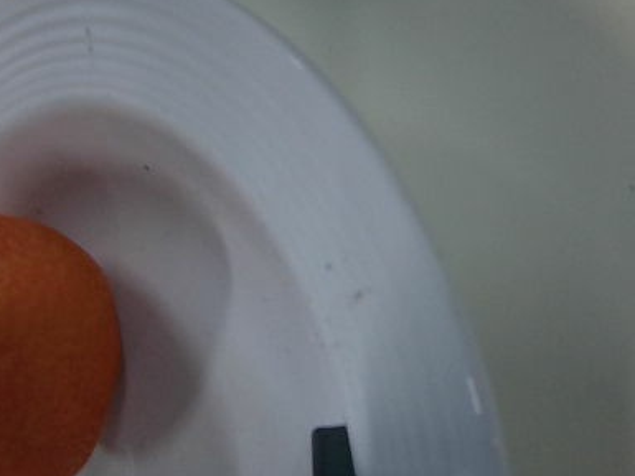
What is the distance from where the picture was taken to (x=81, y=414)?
18.8cm

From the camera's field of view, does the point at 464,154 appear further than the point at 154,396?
No

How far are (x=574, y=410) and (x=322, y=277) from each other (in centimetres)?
7.1

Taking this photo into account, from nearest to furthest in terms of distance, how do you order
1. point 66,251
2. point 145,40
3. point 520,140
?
point 145,40, point 520,140, point 66,251

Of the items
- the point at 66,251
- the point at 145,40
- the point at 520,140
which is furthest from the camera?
the point at 66,251

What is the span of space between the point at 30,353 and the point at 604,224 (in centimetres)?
12.8

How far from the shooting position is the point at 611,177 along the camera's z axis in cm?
15.4

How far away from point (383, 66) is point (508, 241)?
0.169 ft

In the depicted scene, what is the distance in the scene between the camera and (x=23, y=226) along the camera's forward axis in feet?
0.615

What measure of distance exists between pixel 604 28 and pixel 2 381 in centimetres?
14.8

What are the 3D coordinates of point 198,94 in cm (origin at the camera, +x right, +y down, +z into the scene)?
(-2.1, -2.6, 13.5)

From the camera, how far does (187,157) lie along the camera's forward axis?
0.480 feet

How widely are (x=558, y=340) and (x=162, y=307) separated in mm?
94

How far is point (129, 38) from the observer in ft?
0.471

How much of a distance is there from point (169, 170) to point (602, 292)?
0.307 ft

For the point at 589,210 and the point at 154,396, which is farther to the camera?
the point at 154,396

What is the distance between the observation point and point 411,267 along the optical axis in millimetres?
113

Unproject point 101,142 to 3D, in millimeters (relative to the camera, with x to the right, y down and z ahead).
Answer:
(-48, -21, 168)

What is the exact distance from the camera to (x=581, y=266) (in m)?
0.159

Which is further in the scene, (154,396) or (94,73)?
(154,396)

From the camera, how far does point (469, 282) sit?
175 millimetres

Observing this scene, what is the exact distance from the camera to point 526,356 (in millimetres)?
167

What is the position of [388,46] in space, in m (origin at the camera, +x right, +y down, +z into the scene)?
(0.017, -0.046, 0.182)
